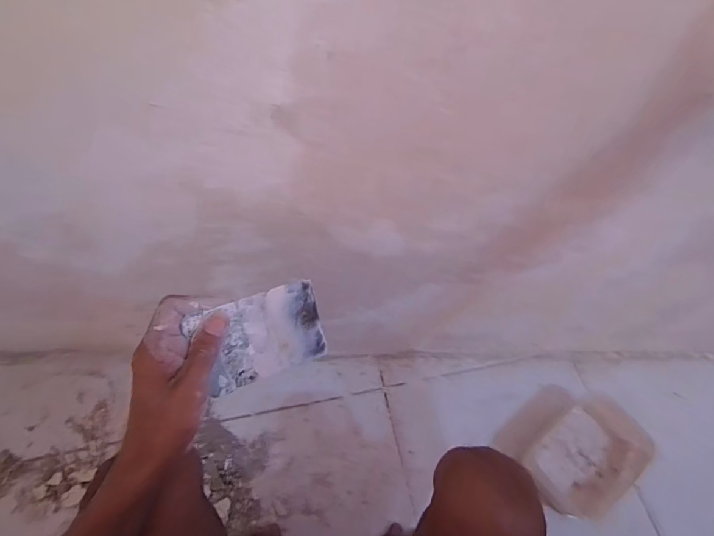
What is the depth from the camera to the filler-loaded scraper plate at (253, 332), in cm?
34.1
